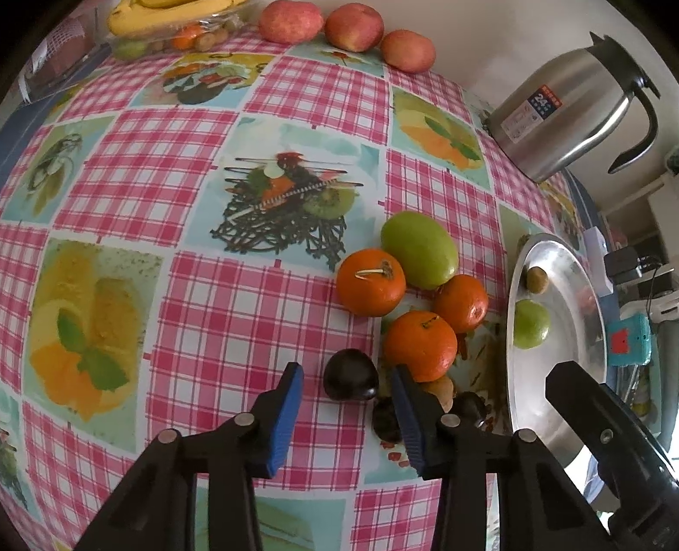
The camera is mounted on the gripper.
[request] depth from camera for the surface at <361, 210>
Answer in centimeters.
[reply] 17.5 centimeters or so.
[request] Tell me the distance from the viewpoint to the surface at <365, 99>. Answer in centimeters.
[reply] I'd say 21.9 centimeters.
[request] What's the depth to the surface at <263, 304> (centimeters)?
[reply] About 13.9 centimeters.
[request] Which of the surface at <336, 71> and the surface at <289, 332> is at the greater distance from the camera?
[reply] The surface at <336, 71>.
